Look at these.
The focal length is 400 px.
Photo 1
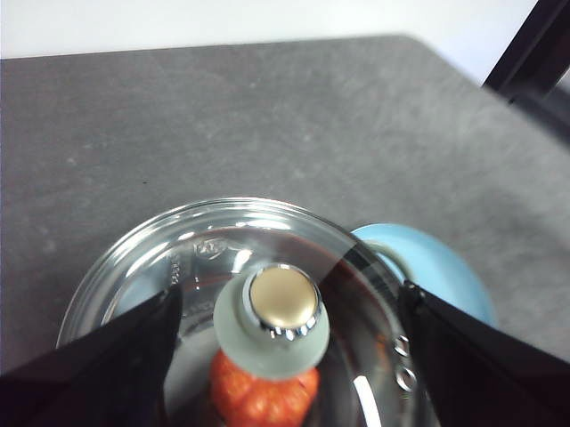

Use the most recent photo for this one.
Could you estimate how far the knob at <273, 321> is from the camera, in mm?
217 millimetres.

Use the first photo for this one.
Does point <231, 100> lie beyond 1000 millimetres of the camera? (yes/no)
No.

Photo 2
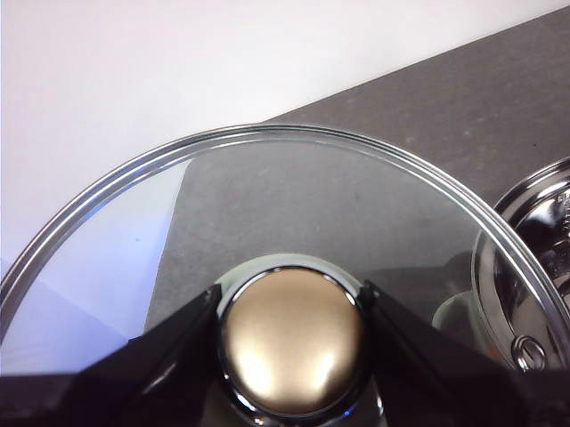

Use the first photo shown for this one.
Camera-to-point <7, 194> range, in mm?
442 millimetres.

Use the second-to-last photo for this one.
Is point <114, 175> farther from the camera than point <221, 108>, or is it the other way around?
Point <221, 108>.

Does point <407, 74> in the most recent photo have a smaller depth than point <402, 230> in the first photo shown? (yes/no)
No.

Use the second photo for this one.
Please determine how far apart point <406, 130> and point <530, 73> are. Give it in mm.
197 millimetres.

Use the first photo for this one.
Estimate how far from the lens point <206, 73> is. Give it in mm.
681 millimetres.

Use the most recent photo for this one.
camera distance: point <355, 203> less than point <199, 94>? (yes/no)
Yes.

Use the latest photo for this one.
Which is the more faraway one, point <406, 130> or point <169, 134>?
Point <169, 134>.

